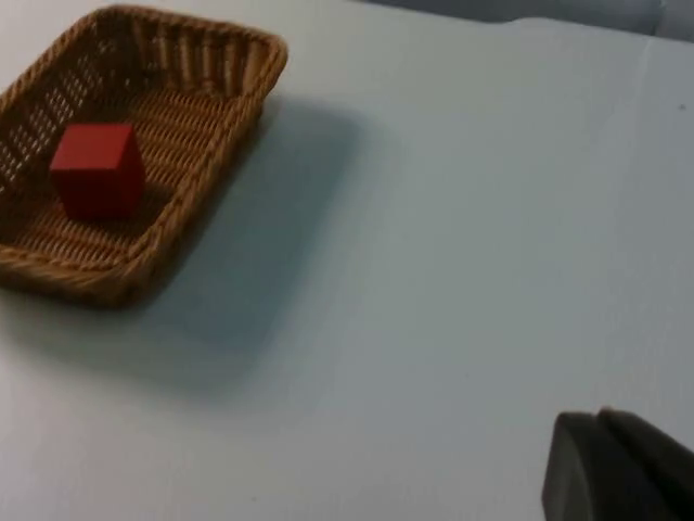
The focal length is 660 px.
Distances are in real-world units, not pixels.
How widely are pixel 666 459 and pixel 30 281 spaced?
453mm

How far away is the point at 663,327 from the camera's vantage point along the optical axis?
0.464 m

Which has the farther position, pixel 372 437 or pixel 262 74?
pixel 262 74

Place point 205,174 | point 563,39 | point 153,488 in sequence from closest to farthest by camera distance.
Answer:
point 153,488
point 205,174
point 563,39

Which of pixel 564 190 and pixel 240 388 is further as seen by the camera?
pixel 564 190

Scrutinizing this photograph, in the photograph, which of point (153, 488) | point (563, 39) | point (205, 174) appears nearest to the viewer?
point (153, 488)

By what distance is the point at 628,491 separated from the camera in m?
0.090

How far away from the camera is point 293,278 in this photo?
1.614 feet

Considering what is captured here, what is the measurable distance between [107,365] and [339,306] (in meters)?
0.162

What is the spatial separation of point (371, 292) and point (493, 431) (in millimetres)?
133

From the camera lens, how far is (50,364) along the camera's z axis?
0.444 meters

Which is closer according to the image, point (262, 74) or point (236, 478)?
point (236, 478)

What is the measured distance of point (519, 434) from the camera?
0.412 m

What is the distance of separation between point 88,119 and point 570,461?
582 millimetres

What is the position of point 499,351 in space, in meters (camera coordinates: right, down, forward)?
(0.105, 0.049, 0.451)

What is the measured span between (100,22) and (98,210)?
0.202 meters

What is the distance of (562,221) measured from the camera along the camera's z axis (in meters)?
0.530

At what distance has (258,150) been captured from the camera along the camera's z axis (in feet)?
1.921

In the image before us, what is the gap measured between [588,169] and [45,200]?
45.0cm

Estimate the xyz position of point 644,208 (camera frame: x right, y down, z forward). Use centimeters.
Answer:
(24.1, -5.7, 53.9)

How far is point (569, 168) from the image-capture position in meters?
0.570

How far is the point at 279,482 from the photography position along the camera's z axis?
1.286 feet

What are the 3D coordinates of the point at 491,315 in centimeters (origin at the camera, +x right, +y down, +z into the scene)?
(10.4, 2.6, 47.1)
